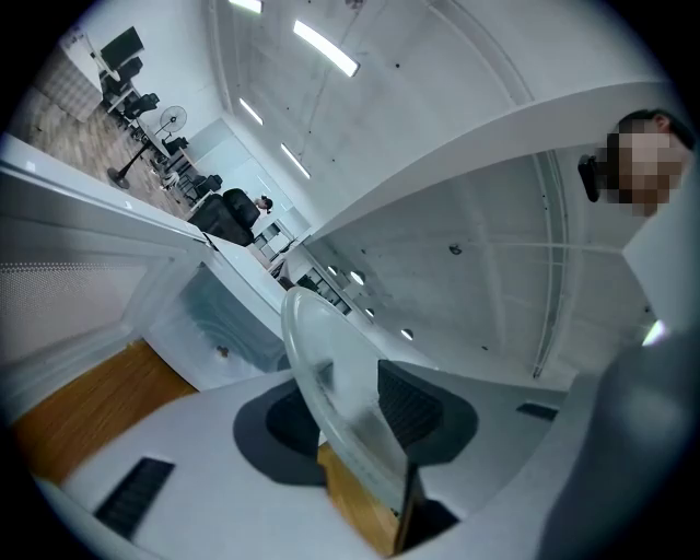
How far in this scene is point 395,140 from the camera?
6.084 feet

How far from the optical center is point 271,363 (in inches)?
16.94

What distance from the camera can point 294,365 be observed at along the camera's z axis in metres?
0.08

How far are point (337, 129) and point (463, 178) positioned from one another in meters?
2.20

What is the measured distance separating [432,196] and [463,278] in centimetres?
145.5

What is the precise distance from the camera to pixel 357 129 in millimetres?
2045

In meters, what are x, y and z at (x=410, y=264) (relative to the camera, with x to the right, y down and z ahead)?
(1.195, -0.336, 3.174)

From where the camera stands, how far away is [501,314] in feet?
7.56

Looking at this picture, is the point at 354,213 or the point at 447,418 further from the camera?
the point at 354,213

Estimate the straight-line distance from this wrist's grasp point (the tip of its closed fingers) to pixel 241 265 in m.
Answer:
0.26

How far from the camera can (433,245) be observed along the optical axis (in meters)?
2.48

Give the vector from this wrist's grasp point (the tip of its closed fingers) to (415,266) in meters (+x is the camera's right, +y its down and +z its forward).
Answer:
(1.259, -0.342, 3.013)

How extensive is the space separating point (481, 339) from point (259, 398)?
14.273 ft

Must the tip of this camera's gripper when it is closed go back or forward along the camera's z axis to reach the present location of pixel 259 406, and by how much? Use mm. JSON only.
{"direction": "back", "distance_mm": 62}

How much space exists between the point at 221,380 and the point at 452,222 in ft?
8.54

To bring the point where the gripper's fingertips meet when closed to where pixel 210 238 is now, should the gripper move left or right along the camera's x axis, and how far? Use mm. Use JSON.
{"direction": "left", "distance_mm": 221}

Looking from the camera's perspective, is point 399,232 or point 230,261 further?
point 399,232

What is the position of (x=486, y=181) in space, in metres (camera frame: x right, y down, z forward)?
(1.475, -1.093, 1.333)

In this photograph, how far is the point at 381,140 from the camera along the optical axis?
1.98 metres

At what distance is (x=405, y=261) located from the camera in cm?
325.2

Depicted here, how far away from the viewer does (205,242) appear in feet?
0.60

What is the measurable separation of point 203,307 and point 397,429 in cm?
52.8

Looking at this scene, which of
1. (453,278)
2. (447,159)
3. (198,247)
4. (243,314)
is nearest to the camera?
(198,247)

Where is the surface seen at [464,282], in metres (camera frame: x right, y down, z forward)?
(1.948, 0.031, 2.510)

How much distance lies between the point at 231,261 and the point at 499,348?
4.56 m

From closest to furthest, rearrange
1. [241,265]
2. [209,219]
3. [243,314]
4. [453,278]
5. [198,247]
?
[198,247] < [241,265] < [243,314] < [209,219] < [453,278]

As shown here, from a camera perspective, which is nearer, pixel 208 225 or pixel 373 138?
pixel 208 225
